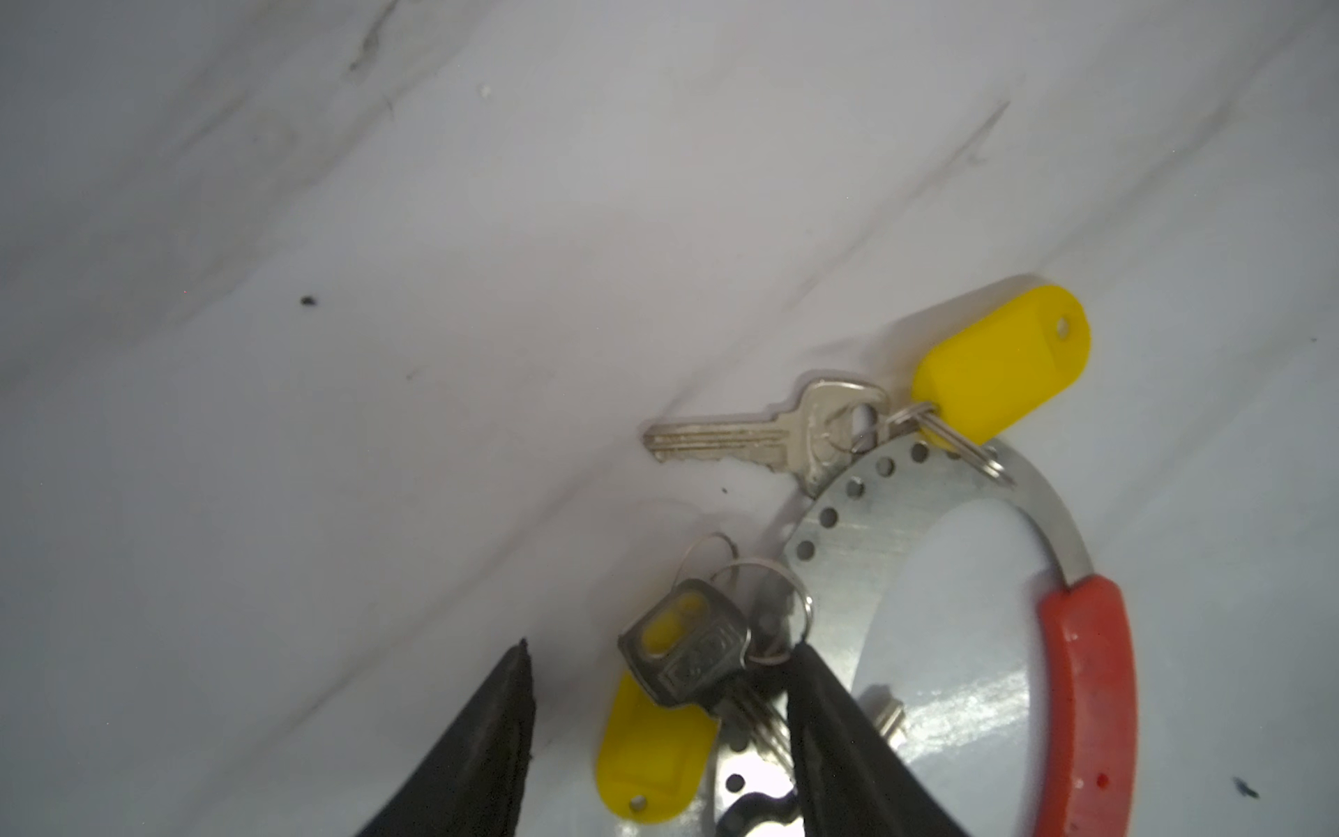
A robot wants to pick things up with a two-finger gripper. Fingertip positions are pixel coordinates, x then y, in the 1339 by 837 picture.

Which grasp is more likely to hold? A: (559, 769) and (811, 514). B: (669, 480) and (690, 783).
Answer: A

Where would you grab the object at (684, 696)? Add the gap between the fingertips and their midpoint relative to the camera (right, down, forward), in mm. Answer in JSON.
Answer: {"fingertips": [[603, 739], [794, 562]], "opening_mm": 53, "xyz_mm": [8, 48, 100]}

